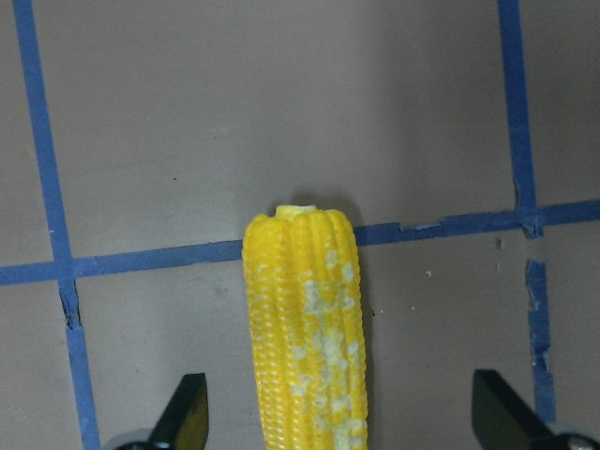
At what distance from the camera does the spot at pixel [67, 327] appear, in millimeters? about 231mm
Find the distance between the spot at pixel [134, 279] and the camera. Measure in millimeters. about 227mm
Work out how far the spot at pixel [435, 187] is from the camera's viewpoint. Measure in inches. about 8.4in
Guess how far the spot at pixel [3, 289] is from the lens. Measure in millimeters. about 231mm
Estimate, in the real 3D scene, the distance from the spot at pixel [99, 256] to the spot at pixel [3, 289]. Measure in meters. about 0.057m
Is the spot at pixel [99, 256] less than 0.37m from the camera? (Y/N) Y
